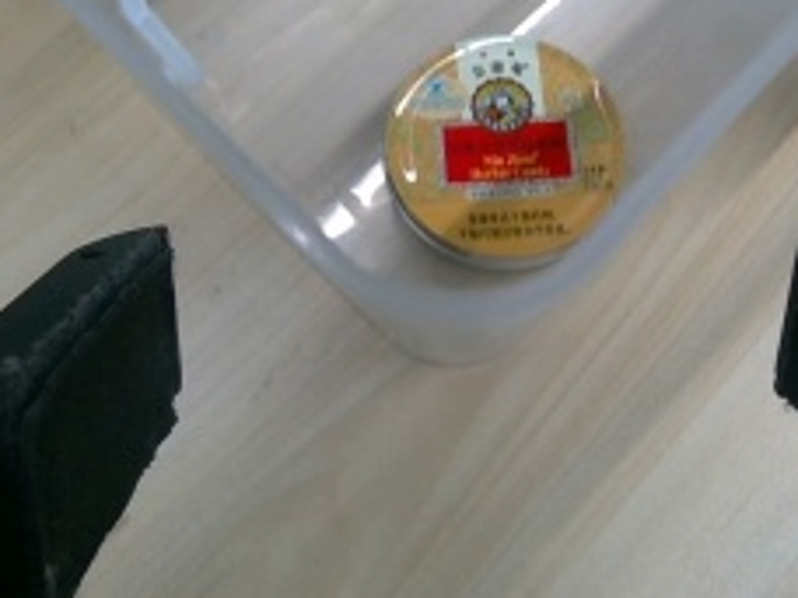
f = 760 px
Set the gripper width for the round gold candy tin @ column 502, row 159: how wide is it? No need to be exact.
7 centimeters

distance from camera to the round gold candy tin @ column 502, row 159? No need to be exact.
22 centimeters

